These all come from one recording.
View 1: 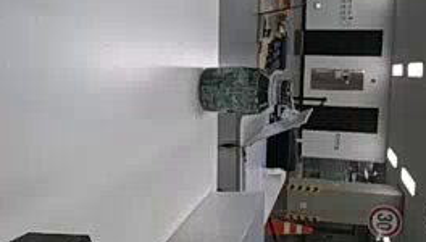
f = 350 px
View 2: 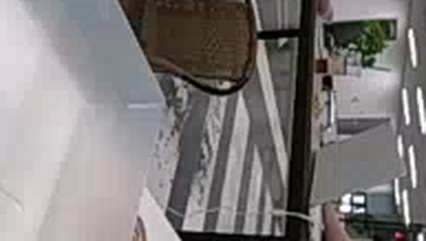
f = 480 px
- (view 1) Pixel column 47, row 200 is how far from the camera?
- About 25.6 centimetres.
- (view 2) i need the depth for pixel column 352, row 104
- 571.8 centimetres.
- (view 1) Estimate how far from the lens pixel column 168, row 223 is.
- Pixel column 168, row 223 sits about 44.5 centimetres away.
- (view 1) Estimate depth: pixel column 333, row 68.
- Roughly 862.5 centimetres.
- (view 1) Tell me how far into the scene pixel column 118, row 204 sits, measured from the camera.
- Looks like 33.8 centimetres.
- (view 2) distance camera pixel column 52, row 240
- Close to 39.1 centimetres.
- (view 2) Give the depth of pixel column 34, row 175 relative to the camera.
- It's 39.6 centimetres away.
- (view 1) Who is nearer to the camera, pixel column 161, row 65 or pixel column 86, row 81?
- Closer: pixel column 86, row 81
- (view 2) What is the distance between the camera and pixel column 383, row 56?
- About 572.7 centimetres from the camera.
